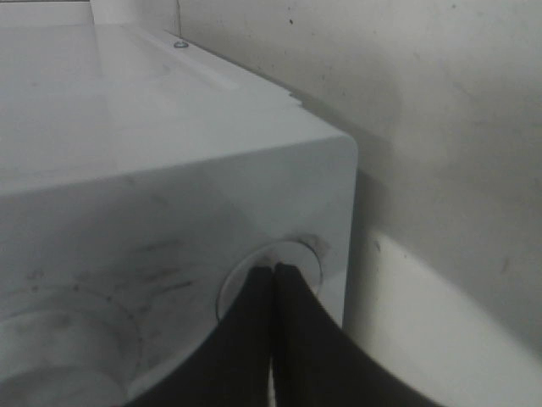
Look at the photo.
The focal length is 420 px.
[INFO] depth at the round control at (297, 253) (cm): 12.7
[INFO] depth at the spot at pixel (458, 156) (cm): 11.4
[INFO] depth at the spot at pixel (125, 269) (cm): 10.2
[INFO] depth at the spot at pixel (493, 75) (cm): 10.1
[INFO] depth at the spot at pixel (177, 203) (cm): 10.2
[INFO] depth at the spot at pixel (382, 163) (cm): 14.2
